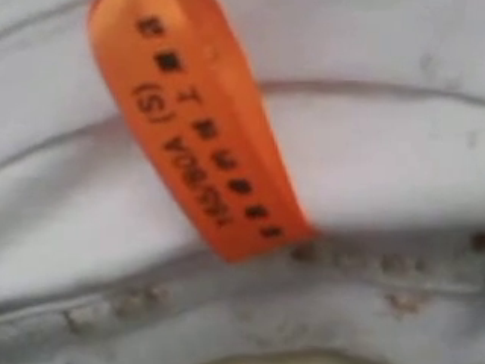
- sideways and up-down fingertip shift to the collar: 0.016 m right, then 0.049 m up
- lateral correction for the glossy orange neck tag: 0.008 m left
